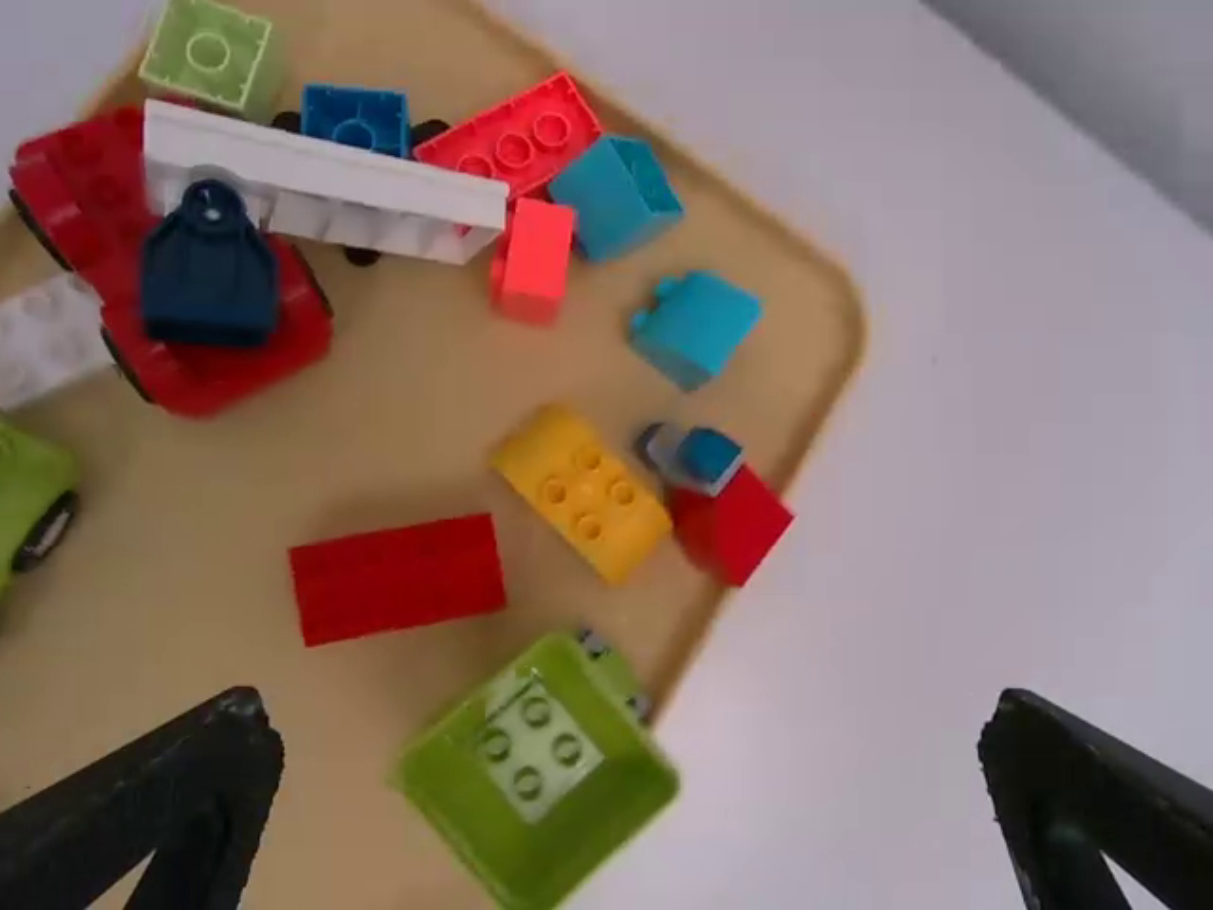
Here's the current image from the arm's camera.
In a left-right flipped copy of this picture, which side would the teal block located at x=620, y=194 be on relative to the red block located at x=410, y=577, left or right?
left
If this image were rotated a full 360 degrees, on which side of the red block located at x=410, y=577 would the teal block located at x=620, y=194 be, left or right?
right
